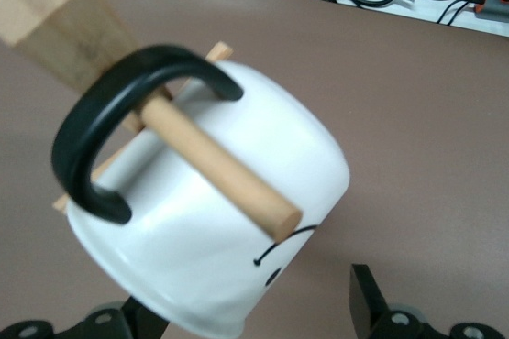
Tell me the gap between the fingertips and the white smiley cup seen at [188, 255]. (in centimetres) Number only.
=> 5.5
